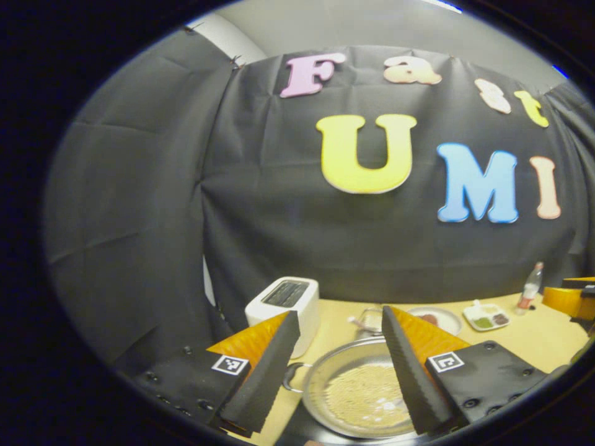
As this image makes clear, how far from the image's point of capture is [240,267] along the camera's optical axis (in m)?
0.88

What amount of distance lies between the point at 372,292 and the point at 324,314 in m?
0.21

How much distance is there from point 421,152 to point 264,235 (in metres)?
0.71

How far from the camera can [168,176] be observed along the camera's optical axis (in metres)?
0.64

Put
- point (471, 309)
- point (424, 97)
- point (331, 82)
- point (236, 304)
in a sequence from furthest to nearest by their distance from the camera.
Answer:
point (236, 304) → point (331, 82) → point (424, 97) → point (471, 309)

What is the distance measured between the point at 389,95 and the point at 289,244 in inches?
33.10

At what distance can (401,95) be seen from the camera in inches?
22.96

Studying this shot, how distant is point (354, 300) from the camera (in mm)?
731

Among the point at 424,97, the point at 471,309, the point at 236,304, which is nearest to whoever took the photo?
the point at 471,309

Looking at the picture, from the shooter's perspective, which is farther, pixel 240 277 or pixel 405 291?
pixel 240 277

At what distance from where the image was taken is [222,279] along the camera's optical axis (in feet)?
3.09

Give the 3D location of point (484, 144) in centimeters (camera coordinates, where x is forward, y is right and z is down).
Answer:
(45.6, 72.2, -37.9)

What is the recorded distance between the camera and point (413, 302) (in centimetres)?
63.2

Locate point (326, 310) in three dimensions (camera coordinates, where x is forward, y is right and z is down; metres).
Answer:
(0.687, 0.098, 0.384)

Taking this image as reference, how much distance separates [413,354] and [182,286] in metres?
0.85

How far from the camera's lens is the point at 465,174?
1.669 feet

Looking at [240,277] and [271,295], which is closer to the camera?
[271,295]

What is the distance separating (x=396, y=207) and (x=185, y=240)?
32.68 inches

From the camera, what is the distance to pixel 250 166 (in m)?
0.79

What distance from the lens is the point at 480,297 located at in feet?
1.62

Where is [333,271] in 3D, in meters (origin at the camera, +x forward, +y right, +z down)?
(0.731, 0.136, 0.214)

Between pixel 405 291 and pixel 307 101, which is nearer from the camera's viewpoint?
pixel 405 291

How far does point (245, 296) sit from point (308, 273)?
15.46 inches
